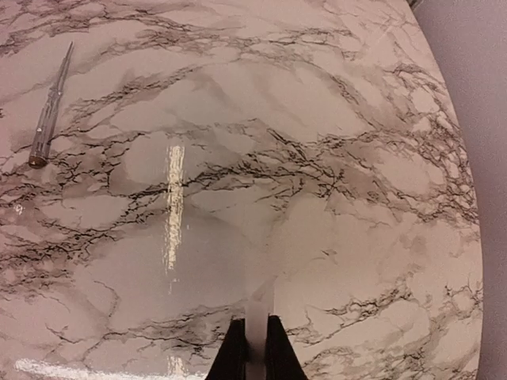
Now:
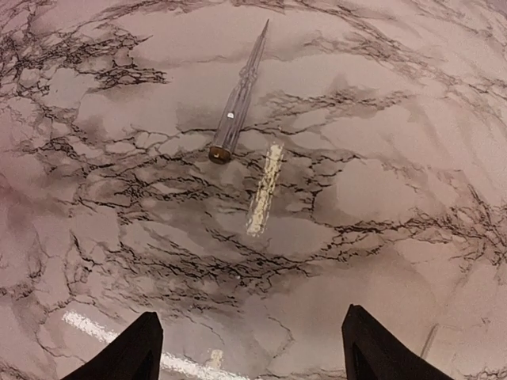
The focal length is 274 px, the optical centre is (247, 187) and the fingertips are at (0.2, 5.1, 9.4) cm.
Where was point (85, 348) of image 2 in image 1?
out of view
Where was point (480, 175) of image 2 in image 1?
[283, 118]
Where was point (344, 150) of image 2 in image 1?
[131, 131]
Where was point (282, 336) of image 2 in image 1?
[109, 296]
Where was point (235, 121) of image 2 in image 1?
[44, 133]
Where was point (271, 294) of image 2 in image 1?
[91, 262]
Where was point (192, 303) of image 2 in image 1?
[40, 282]
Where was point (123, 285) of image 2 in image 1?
out of view
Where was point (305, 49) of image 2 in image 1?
[101, 58]
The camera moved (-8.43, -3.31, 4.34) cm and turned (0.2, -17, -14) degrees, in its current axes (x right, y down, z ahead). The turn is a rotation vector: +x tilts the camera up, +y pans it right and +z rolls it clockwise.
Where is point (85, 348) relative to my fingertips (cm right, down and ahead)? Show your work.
Match in image 1: out of view, so can't triangulate
Depth by eye: about 14.9 cm
Right of the camera: about -11.6 cm
Down from the camera: about 11.5 cm
Offset = (right, down, depth) - fingertips = (-11.6, 11.5, 14.9) - (0.2, 5.1, 9.4) = (-11.8, 6.4, 5.5) cm
If I closed now, would that point be between the fingertips? no
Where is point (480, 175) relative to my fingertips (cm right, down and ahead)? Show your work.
Match in image 1: (283, 118)
Lens distortion: too large to triangulate
Depth by eye: about 17.4 cm
Right of the camera: about 19.9 cm
Down from the camera: about -1.1 cm
Offset = (right, down, depth) - fingertips = (19.9, -1.1, 17.4) - (0.2, 5.1, 9.4) = (19.7, -6.2, 8.0) cm
If I closed now, would that point be between the fingertips? no
